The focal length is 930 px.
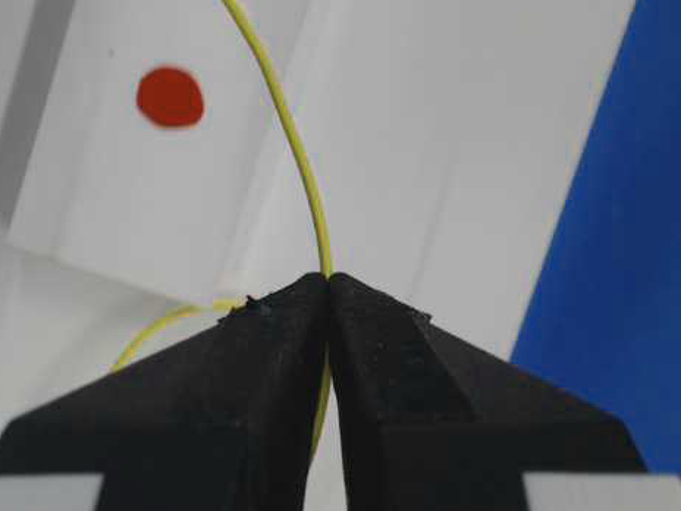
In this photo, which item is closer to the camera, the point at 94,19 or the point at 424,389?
the point at 424,389

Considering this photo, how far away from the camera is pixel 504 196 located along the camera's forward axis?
26.3 cm

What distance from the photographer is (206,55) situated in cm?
23.3

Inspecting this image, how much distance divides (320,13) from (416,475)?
0.197m

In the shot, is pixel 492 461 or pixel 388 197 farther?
pixel 388 197

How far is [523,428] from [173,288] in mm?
173

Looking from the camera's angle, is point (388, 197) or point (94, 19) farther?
point (388, 197)

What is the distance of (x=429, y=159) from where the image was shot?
260 mm

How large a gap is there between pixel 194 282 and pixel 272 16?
70 millimetres

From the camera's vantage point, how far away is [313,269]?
26.0cm

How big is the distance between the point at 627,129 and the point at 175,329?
14.4 centimetres

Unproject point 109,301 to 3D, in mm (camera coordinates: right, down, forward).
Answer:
(-64, 13, 256)

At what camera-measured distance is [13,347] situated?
0.255 m

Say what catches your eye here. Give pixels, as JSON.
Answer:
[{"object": "thin yellow solder", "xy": [289, 118]}]

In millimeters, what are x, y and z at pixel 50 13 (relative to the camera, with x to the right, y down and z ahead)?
(-76, -63, 243)

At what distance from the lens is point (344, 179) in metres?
0.258

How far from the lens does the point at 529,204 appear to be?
264 mm

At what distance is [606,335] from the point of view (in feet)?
0.934
